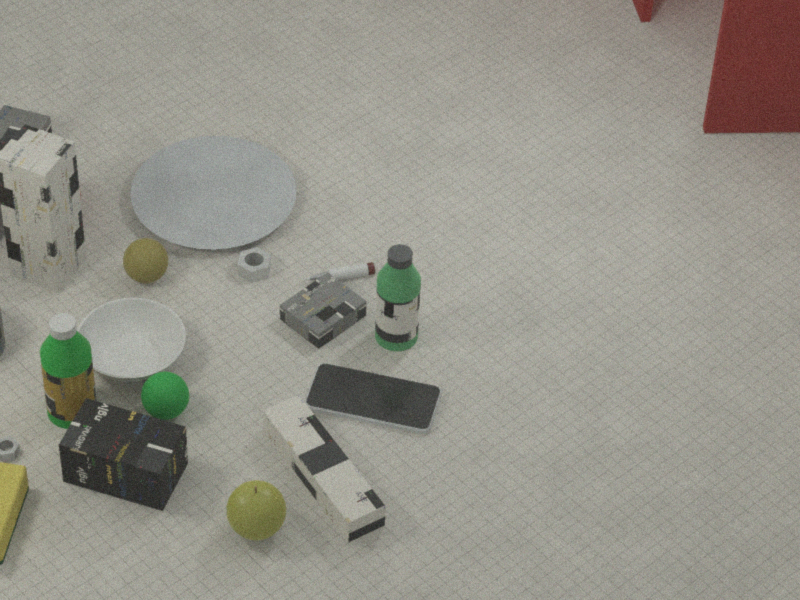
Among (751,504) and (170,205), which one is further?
(170,205)

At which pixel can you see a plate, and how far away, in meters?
[213, 192], 2.895 meters

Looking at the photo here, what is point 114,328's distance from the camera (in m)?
2.711

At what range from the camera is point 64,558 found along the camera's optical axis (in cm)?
248.1

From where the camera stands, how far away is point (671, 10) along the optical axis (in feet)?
10.481

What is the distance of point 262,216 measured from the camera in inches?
112.53

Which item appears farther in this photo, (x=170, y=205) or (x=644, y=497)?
(x=170, y=205)

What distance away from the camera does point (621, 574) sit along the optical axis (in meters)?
2.490

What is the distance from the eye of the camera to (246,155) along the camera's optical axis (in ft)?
9.631

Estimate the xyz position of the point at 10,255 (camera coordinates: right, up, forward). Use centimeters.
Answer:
(-48.3, 5.5, 275.5)

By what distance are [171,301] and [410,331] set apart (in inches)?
12.04

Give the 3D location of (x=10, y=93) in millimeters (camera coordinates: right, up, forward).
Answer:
(-530, 281, 3023)

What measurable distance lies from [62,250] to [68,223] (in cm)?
3.5

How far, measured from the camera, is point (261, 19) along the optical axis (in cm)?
315.1

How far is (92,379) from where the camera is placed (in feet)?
8.476

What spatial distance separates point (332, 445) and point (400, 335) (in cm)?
19.9

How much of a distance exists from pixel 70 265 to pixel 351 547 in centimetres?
54.8

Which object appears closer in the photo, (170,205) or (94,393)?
(94,393)
